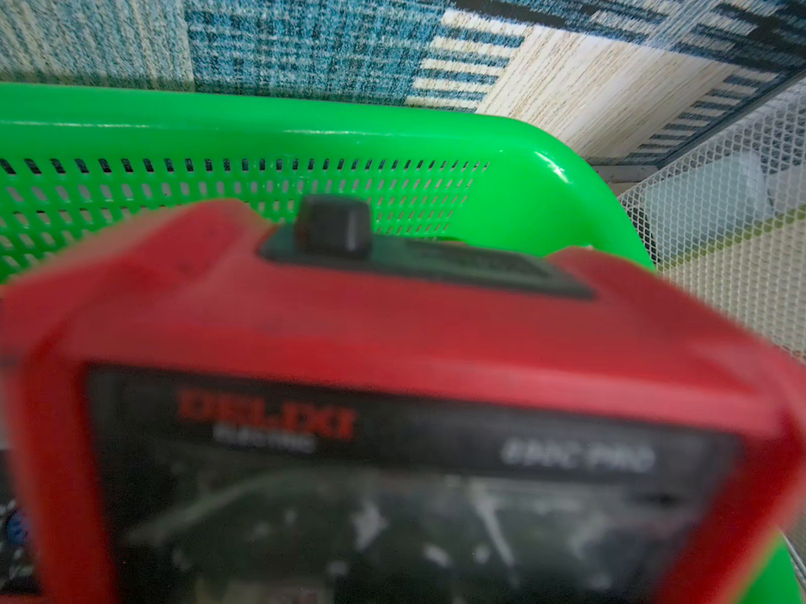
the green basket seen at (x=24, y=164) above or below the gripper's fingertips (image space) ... Above
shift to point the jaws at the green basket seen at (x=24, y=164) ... Left 119mm, up 73mm
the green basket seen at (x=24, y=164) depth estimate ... 117mm
